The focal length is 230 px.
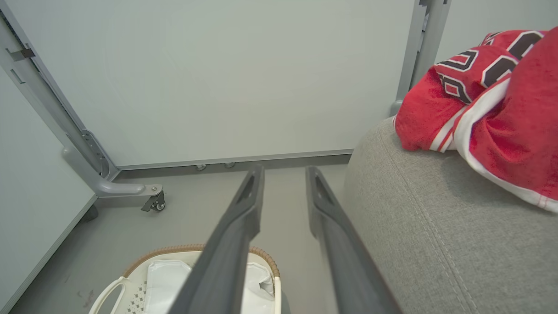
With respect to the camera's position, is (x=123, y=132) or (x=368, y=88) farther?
(x=123, y=132)

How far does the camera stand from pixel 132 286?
0.411 meters

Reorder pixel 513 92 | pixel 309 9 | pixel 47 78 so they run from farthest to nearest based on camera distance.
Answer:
pixel 47 78 > pixel 309 9 > pixel 513 92

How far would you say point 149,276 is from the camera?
432 mm

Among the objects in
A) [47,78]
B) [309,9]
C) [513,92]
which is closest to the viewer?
[513,92]

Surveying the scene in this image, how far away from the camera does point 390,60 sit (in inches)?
22.26

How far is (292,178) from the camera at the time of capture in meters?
0.763

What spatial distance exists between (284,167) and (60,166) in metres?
0.657

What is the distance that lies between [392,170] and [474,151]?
0.346 feet

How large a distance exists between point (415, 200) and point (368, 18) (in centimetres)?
45.4

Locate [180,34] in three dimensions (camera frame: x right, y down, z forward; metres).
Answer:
(-0.240, -0.299, 0.535)

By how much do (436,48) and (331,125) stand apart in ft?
1.050

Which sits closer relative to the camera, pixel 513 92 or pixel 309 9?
pixel 513 92

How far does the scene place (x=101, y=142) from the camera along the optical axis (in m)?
0.737

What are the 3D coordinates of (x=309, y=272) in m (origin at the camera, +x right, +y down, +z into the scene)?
(0.069, 0.266, 0.518)

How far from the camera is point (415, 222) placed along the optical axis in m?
0.239

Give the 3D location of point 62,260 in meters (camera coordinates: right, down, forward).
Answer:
(-0.625, 0.298, 0.615)

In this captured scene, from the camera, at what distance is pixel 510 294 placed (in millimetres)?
160

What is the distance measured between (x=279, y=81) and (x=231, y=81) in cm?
12.8

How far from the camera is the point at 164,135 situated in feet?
2.354

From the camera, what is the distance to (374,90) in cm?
61.4

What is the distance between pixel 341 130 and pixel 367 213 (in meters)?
0.412

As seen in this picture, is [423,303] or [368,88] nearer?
[423,303]
